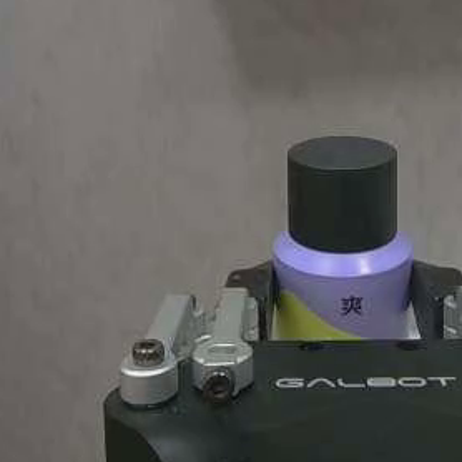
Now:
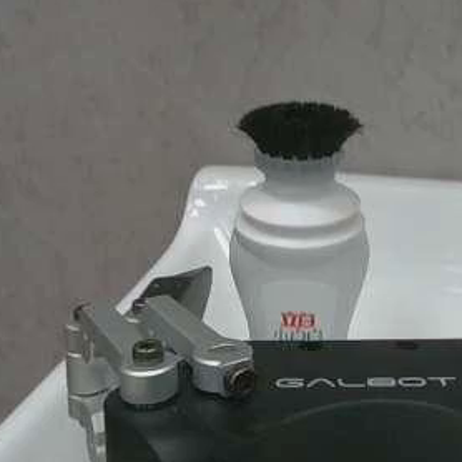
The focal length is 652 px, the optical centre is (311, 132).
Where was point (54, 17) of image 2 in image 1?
[220, 256]
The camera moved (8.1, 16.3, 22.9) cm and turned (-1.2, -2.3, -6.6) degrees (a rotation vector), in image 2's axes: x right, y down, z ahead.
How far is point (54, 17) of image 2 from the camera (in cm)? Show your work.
Match in image 1: (220, 256)
Lens distortion: small
Corrected for the turn = (220, 256) rotated by (1.2, 2.3, 6.6) degrees = (234, 232)
Shift in y = 232 - 17 = 215 px
Pixels from centre = 232 - 132 = 100 px
Depth = (focal length * move down - pixels from centre * move ahead) / shift = (652 * 16.3 - 100 * 22.9) / 215 = (10627.6 - 2290) / 215 = 8337.6 / 215 = 38.8 cm
